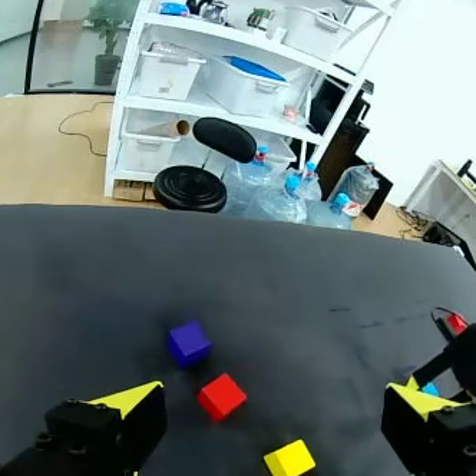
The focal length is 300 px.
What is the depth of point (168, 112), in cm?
134.3
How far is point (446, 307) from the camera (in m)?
0.569
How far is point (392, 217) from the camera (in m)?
2.610
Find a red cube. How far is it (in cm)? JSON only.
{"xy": [222, 396], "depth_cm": 24.8}
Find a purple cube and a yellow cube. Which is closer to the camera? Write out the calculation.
Purple cube: at (188, 341), depth ≈ 27.0 cm
Yellow cube: at (290, 460), depth ≈ 22.8 cm
Comparison: 22.8 < 27.0
Closer: yellow cube
